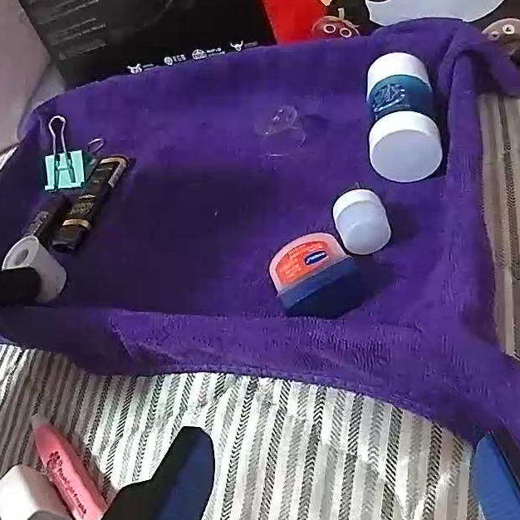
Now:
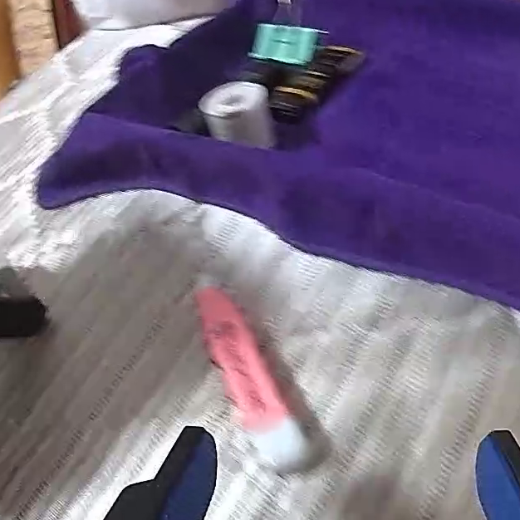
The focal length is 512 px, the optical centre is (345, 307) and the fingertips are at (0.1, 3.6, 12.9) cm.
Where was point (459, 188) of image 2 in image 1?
[208, 276]
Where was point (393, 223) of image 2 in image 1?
[135, 344]
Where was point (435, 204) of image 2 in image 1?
[153, 324]
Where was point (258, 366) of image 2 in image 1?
[81, 484]
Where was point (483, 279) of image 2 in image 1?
[219, 363]
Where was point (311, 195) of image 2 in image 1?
[75, 338]
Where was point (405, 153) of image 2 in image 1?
[164, 255]
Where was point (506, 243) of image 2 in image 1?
[213, 339]
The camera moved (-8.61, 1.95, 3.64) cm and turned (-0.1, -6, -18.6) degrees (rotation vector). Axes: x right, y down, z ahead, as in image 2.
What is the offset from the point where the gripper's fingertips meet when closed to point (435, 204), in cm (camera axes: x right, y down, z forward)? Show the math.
In image 1: (153, 324)
Lens distortion: small
With the camera's turn undone = (153, 324) rotated by (0.1, 6, 18.6) degrees = (216, 271)
Shift in x = 216 − 435 = -219 px
Pixels from centre = 216 − 345 = -129 px
Depth = (focal length × move right − pixels from centre × move ahead) / shift = (512 × (-8.61) − (-129) × 3.64) / (-219) = (-4408.32 − (-469.56)) / (-219) = -3938.76 / (-219) = 18.0 cm
Right of the camera ≈ 3.3 cm
Down from the camera ≈ -3.7 cm
Offset = (right, down, depth) − fingertips = (3.3, -3.7, 18.0) − (0.1, 3.6, 12.9) = (3.2, -7.3, 5.1) cm
Between the fingers? no
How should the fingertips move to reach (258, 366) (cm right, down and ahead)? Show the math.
In image 1: (81, 484)
Lens distortion: too large to triangulate
Depth ≈ 17.2 cm
Right of the camera = (x − centre x) × depth / focal length = (258 − 345) × 17.2 / 512 = -2.9 cm
Down from the camera = (y − centre y) × depth / focal length = (366 − 307) × 17.2 / 512 = 2.0 cm
Offset = (right, down, depth) − fingertips = (-2.9, 2.0, 17.2) − (0.1, 3.6, 12.9) = (-3.0, -1.6, 4.3) cm
Between the fingers? no
